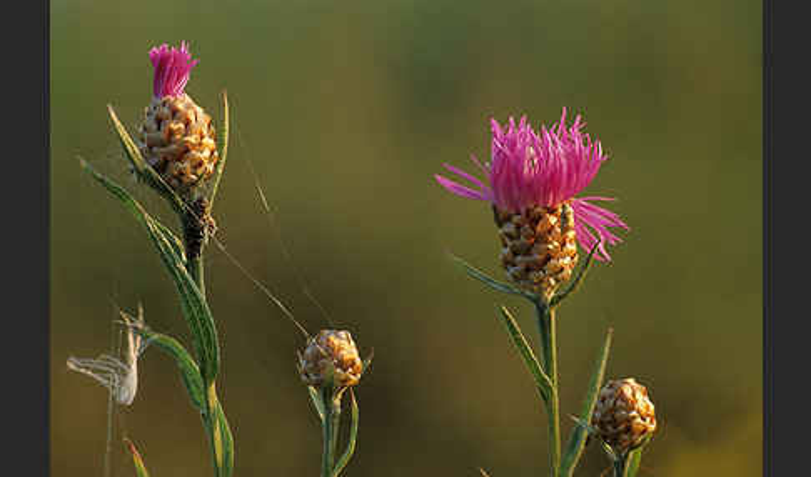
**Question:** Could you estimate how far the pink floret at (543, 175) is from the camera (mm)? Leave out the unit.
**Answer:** 224

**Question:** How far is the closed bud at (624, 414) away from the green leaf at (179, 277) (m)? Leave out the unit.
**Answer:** 0.075

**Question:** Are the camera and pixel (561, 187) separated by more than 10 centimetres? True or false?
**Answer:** true

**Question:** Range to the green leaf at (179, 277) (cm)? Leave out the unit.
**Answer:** 22.1

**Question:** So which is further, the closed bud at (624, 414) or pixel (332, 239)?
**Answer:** pixel (332, 239)

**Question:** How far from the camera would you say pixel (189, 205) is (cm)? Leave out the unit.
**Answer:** 22.1

